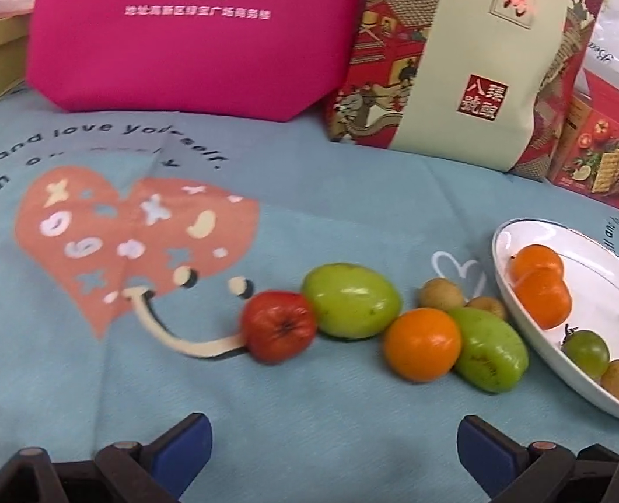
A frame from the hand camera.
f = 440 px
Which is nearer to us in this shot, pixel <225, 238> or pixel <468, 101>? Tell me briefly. Pixel <225, 238> is closest.
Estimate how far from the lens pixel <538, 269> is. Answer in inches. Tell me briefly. Close to 9.6 inches.
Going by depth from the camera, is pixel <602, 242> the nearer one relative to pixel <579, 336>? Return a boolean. False
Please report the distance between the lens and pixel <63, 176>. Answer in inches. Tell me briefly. It's roughly 9.6 inches from the lens.
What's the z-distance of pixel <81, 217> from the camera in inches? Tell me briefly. Depth: 9.1 inches.
